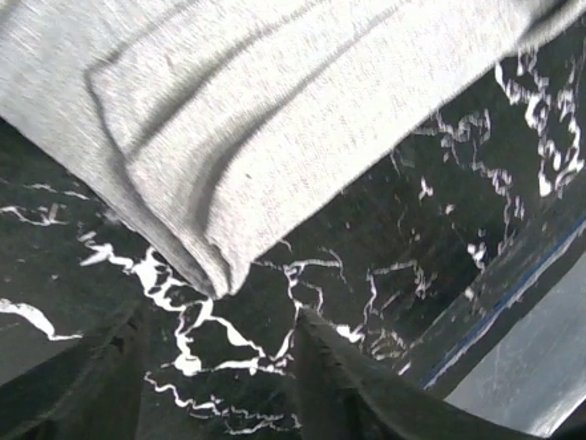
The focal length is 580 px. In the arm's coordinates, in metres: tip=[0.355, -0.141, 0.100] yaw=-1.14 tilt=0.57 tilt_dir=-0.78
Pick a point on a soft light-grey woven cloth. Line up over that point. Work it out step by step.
Soft light-grey woven cloth: pixel (218, 57)
Going straight down, the gripper lands at: (108, 177)
Offset right in the picture ≈ 0.043 m
Offset up in the picture ≈ 0.034 m
Picture right, in the arm's axes = (cos(yaw), sin(yaw)) = (cos(-1.14), sin(-1.14)) = (0.418, -0.909)
Picture up, in the arm's axes = (-sin(yaw), cos(yaw)) = (0.909, 0.418)
Move = offset right × picture right + offset up × picture up = 0.043 × (0.418, -0.909) + 0.034 × (0.909, 0.418) = (0.049, -0.025) m
Target = tip + move = (0.355, -0.141) + (0.049, -0.025) = (0.404, -0.166) m
Length of the move = √(0.049² + (-0.025)²) = 0.055 m
Lined up to begin with (within 0.02 m)? 0.055 ≥ 0.02, so no
